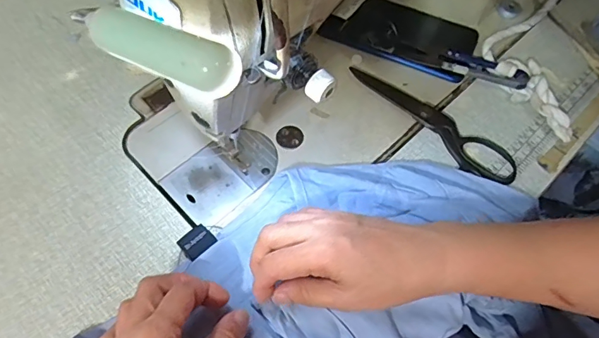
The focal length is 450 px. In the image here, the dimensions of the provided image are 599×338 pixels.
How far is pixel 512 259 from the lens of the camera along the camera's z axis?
298mm

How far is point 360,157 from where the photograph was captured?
1.322ft

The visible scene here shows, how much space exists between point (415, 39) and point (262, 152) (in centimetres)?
20.0

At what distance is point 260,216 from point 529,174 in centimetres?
23.7

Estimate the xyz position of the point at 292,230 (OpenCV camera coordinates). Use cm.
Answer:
(-0.5, 4.2, 30.5)

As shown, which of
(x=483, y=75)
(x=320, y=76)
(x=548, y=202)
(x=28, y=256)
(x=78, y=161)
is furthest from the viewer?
(x=548, y=202)

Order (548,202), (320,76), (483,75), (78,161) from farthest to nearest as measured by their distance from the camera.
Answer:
(548,202) > (483,75) > (78,161) > (320,76)

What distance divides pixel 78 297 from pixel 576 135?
0.445 metres

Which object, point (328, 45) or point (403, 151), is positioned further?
point (328, 45)

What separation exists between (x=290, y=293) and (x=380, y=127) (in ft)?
0.594

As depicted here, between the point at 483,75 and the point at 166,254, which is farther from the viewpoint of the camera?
the point at 483,75

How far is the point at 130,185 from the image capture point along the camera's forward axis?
0.380 metres

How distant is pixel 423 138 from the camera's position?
41.2 cm

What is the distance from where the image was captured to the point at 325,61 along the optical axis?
44.7cm

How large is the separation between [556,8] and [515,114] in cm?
15.3

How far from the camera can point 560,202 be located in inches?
21.16

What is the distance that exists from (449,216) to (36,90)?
1.282 ft

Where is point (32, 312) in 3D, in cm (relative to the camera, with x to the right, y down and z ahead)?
(-19.5, 10.4, 33.0)

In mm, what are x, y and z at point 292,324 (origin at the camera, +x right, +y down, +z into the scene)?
(-5, 110, 322)

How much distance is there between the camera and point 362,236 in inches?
11.56

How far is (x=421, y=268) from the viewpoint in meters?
0.287

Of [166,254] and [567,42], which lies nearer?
[166,254]

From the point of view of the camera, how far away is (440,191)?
369mm
